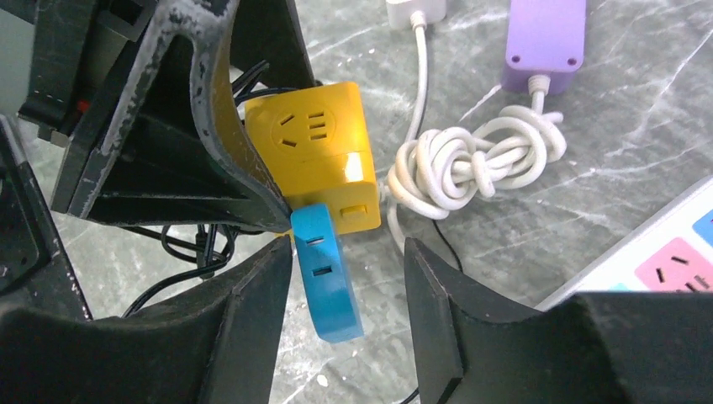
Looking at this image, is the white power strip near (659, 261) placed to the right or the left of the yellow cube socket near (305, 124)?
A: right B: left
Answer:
A
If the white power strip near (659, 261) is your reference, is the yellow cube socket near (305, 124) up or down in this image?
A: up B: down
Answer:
A
